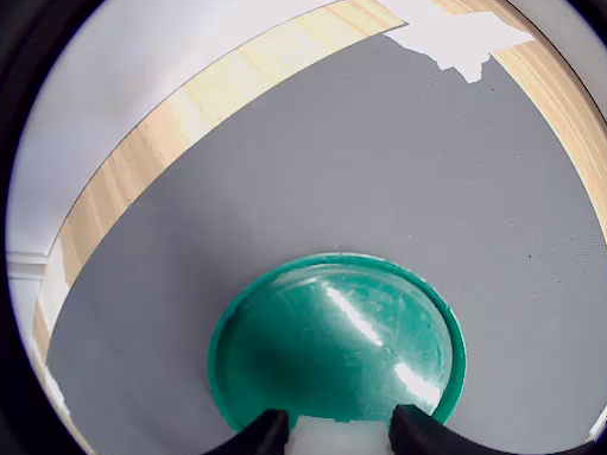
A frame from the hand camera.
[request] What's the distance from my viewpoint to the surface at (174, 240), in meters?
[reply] approx. 0.111m
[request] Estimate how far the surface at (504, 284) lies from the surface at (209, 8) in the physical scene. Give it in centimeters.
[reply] approx. 15.2cm
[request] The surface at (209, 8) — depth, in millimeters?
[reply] approx. 84mm
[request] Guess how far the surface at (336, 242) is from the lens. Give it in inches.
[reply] approx. 4.3in
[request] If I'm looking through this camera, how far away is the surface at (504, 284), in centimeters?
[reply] approx. 10.4cm
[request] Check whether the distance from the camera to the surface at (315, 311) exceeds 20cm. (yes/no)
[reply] no
